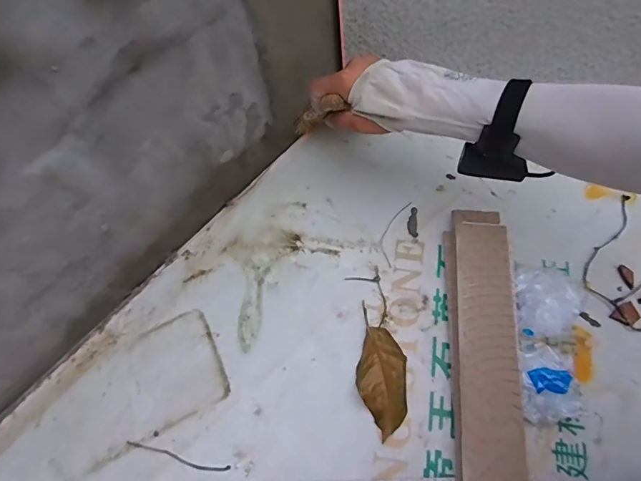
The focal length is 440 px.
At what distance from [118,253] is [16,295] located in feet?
0.33

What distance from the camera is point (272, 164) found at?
63.4cm

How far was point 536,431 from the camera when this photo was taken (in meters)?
0.45

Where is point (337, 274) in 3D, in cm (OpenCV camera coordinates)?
(2.2, 4.2, 54.8)

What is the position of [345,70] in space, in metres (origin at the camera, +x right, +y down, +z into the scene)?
(0.027, -0.176, 0.453)

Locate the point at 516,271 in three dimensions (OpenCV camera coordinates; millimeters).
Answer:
(237, 37, 508)

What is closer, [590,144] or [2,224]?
[590,144]

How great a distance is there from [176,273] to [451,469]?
15.56 inches

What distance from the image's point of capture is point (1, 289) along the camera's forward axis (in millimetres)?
433

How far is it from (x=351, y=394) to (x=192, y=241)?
0.29 meters

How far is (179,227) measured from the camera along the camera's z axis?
0.56 metres

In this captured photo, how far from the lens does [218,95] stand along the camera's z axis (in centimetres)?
49.2

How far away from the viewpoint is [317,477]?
1.461ft

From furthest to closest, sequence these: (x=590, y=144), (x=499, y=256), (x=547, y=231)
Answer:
(x=547, y=231) > (x=499, y=256) > (x=590, y=144)

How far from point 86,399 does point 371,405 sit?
0.32 m

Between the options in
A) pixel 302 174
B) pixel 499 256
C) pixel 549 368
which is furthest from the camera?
pixel 302 174

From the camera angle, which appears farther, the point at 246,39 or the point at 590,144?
the point at 246,39

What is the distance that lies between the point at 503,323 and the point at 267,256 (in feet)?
0.97

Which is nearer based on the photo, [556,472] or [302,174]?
[556,472]

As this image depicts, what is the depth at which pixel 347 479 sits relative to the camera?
17.34 inches

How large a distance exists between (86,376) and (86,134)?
0.29 metres

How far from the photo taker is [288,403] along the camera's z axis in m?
0.49

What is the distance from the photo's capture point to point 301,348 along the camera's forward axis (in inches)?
20.14
